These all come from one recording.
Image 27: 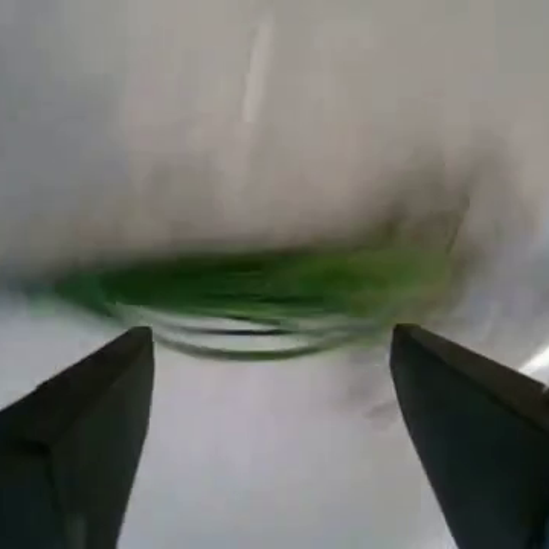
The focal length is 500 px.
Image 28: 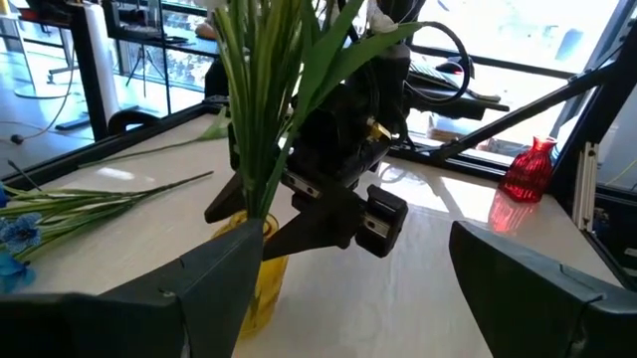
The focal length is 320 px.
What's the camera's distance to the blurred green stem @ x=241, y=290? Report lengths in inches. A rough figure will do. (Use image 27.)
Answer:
About 7 inches.
